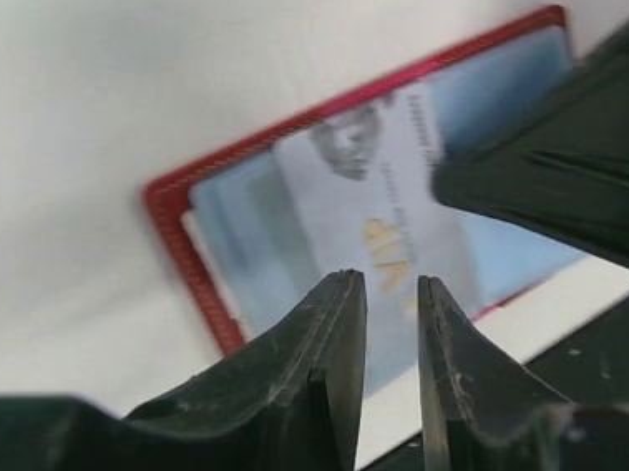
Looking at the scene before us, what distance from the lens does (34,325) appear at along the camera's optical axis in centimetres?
18.8

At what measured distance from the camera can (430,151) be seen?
0.713 feet

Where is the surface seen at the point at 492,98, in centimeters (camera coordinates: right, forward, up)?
(6.2, 22.0, 4.8)

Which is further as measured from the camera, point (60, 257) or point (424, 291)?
point (60, 257)

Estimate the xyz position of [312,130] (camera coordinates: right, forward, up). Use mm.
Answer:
(0, 198, 32)

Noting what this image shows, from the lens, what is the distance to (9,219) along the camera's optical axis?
6.99 inches

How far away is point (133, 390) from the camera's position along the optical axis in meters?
0.205

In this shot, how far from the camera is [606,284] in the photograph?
28.1 centimetres

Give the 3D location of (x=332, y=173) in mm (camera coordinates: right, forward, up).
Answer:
(6, 204, 20)

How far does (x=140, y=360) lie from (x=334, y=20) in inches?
4.60

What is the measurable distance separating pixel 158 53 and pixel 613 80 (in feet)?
0.401

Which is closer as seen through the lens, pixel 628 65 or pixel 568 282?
pixel 628 65

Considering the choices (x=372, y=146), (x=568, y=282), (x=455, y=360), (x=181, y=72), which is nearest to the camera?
(x=455, y=360)

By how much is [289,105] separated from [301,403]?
130 millimetres

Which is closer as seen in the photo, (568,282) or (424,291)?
(424,291)

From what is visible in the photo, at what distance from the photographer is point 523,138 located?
0.188 m

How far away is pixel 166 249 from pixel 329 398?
4.22 inches

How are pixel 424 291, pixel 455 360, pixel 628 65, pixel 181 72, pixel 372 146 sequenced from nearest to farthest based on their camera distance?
pixel 455 360 < pixel 424 291 < pixel 628 65 < pixel 181 72 < pixel 372 146

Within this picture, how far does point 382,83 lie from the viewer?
20.5 cm

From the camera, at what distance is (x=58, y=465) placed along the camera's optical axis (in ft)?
0.114

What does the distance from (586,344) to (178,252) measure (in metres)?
0.193

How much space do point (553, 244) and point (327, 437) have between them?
0.184m

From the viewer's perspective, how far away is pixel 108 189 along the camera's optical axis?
184mm
